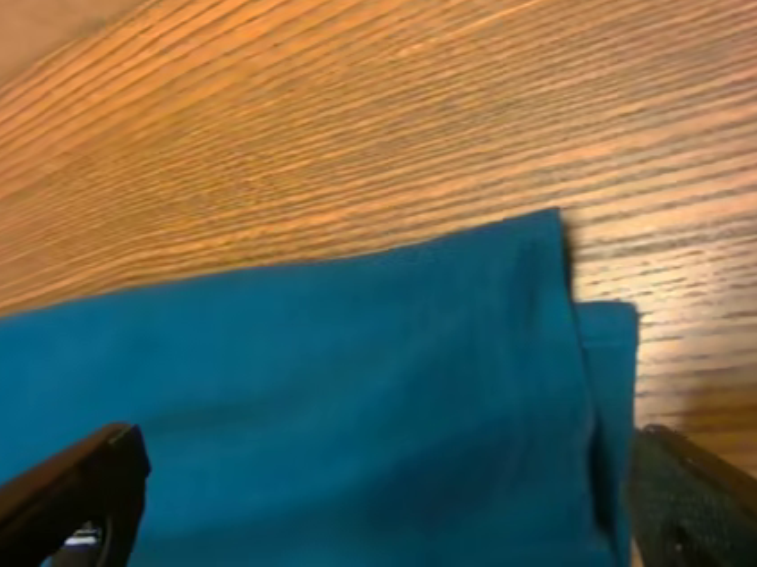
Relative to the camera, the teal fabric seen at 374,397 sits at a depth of 18.7 centimetres.
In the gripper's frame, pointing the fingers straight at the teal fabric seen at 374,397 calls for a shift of 0.3 centimetres left and 5.2 centimetres down.
